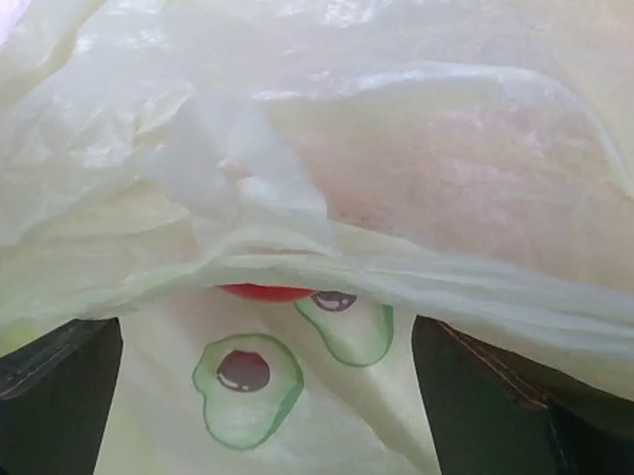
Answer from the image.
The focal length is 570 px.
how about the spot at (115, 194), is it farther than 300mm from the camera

No

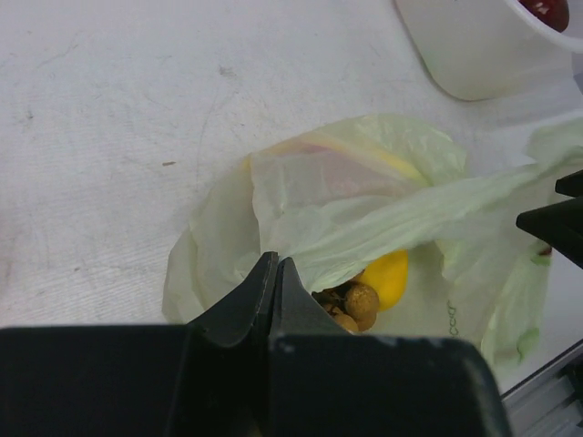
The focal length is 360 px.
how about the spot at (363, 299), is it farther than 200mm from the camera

Yes

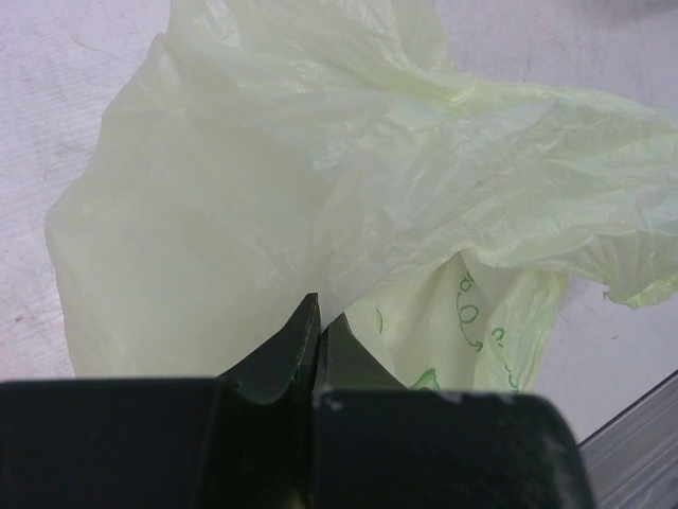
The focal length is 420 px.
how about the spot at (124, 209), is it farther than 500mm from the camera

No

